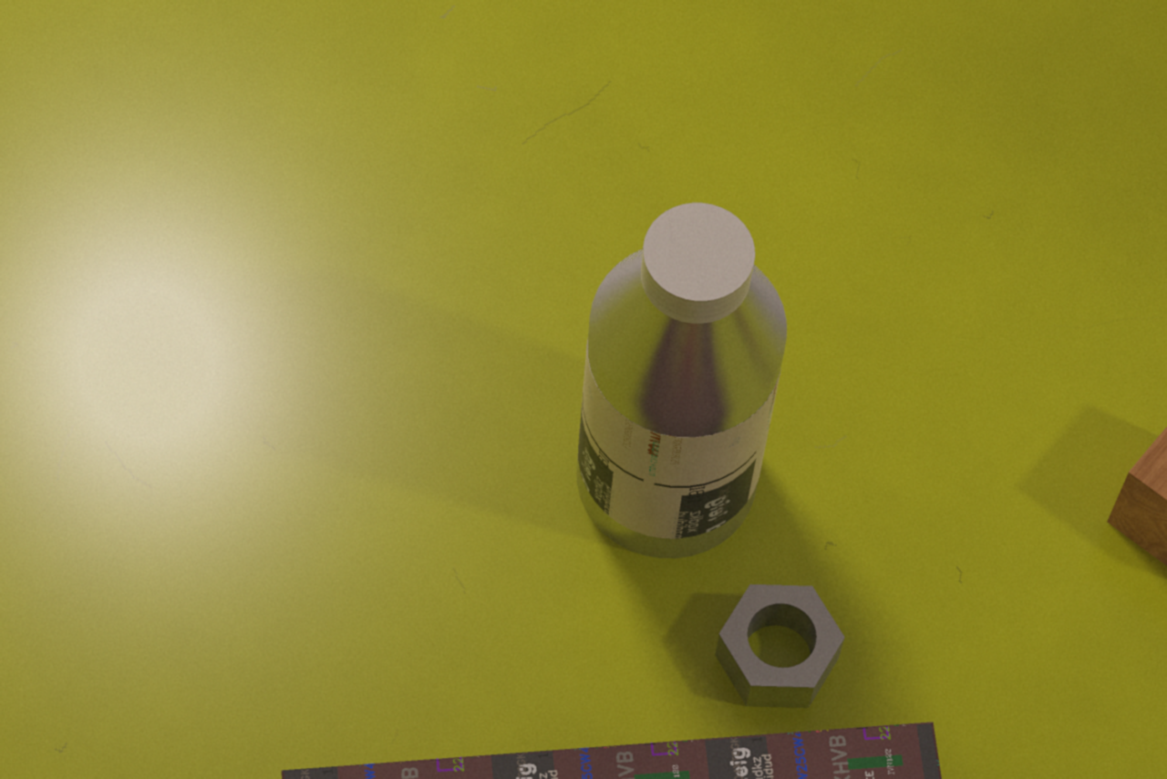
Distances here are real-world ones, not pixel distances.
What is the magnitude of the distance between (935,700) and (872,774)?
58 mm

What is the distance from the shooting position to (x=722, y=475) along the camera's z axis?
948 mm

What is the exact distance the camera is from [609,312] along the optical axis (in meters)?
0.908

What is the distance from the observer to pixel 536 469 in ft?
3.298

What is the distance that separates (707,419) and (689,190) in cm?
16.0

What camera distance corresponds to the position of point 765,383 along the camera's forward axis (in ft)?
2.989

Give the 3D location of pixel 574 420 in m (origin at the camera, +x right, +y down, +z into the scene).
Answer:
(-0.003, 0.009, 1.013)

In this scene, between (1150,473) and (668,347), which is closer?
(668,347)

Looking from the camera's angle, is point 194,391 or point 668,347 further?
point 194,391

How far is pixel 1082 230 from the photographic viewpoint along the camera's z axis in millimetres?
1051

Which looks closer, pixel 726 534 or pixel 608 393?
pixel 608 393

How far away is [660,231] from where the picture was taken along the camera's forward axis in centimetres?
88.2

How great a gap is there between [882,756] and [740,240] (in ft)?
0.514

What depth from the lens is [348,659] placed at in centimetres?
97.5

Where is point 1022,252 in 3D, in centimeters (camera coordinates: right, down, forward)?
(14.0, -4.4, 104.6)

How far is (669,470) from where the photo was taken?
93.8cm

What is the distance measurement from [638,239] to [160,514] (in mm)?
176
